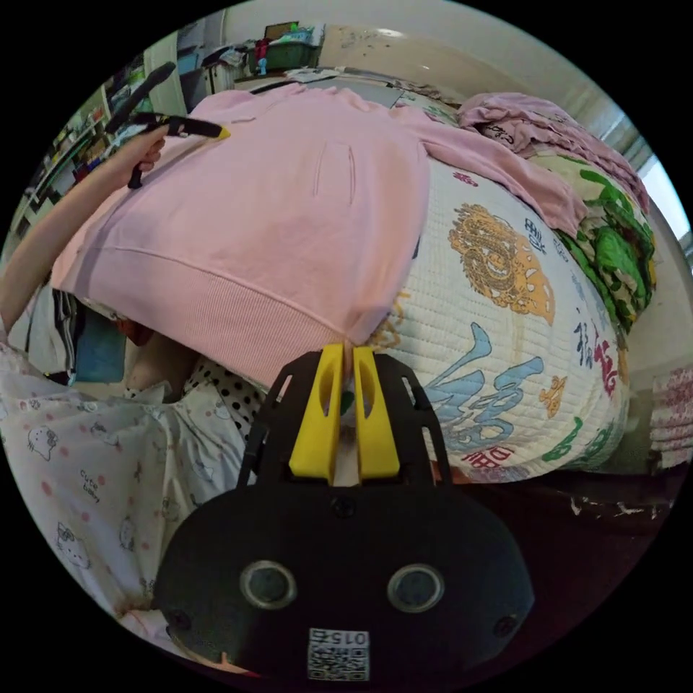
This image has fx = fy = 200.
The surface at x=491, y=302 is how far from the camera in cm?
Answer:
18.6 centimeters.
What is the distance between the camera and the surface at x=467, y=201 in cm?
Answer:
21.8 centimeters.
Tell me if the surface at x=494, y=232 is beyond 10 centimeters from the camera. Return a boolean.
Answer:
True
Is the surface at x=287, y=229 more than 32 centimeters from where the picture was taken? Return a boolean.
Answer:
False
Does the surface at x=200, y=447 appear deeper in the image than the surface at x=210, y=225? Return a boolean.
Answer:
True
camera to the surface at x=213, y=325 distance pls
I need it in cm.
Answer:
16.7 centimeters.
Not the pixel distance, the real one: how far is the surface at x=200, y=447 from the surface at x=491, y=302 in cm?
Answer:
46.1 centimeters.
